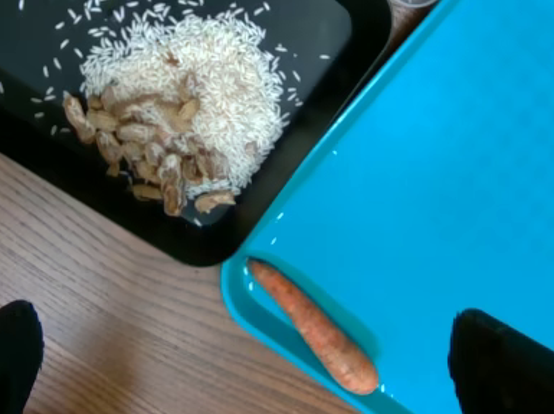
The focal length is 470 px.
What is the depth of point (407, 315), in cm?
33.2
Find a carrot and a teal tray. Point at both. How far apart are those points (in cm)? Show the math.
Carrot: pixel (347, 362), depth ≈ 30.6 cm
Teal tray: pixel (494, 194), depth ≈ 31.4 cm
Difference in the image plane ≈ 14.9 cm
Depth difference = 31.4 - 30.6 = 0.8 cm
Straight-line distance = √(difference in the image plane² + depth difference²) = √(14.9² + 0.8²) = 14.9 cm
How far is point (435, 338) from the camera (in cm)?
33.8
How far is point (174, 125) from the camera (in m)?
0.273
